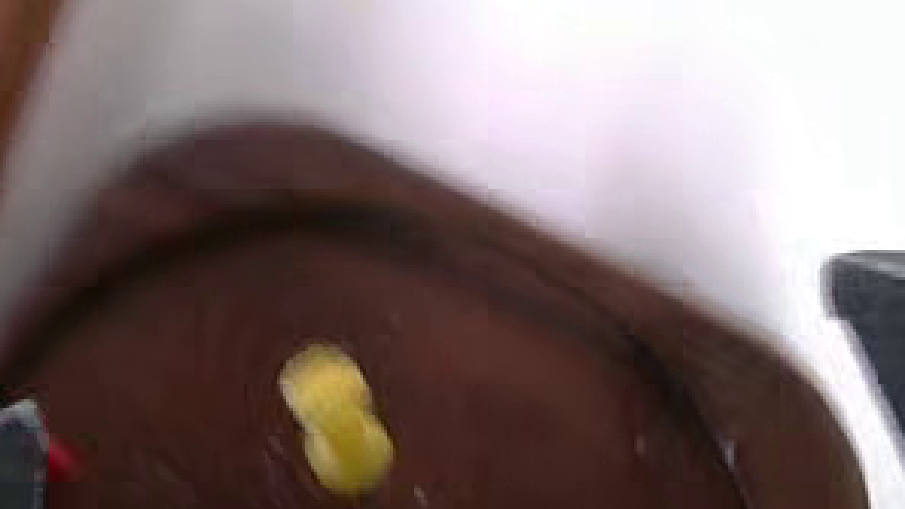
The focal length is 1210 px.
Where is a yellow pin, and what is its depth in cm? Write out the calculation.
Pixel: (348, 449)
Edge pixels: (307, 348), (365, 489)
Apparent size = sqrt((365 - 307)^2 + (489 - 348)^2) = 152 px
Real size: about 1.6 cm
Depth = focal length * real size / apparent size = 1210 * 1.6 / 152 = 12.7 cm
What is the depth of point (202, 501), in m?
0.124
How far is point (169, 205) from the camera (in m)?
0.133
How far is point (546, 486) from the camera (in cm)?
12.7
